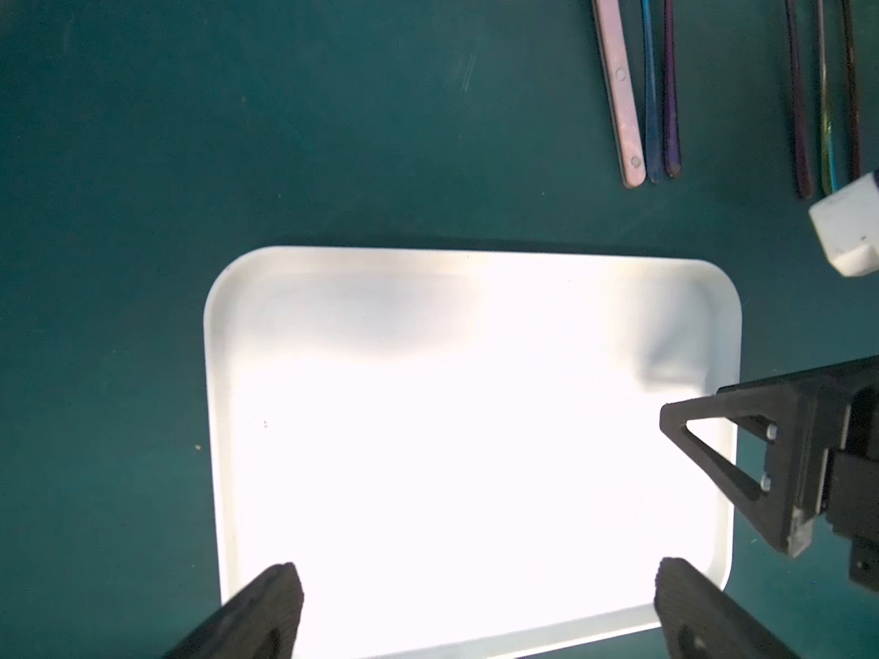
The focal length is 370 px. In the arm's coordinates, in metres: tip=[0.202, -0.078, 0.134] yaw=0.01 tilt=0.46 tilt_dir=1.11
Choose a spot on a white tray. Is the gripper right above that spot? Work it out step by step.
White tray: pixel (443, 456)
Where the gripper would land: (432, 429)
Offset right in the picture ≈ 0.007 m
Offset up in the picture ≈ -0.016 m
Picture right, in the arm's axes = (cos(yaw), sin(yaw)) = (cos(0.01), sin(0.01)) = (1.000, 0.010)
Picture up, in the arm's axes = (-sin(yaw), cos(yaw)) = (-0.010, 1.000)
Move = offset right × picture right + offset up × picture up = 0.007 × (1.000, 0.010) + (-0.016) × (-0.010, 1.000) = (0.007, -0.016) m
Goal = tip + move = (0.202, -0.078) + (0.007, -0.016) = (0.209, -0.094) m
Length of the move = √(0.007² + (-0.016)²) = 0.017 m
Lined up (within 0.02 m)? 0.017 < 0.02, so yes
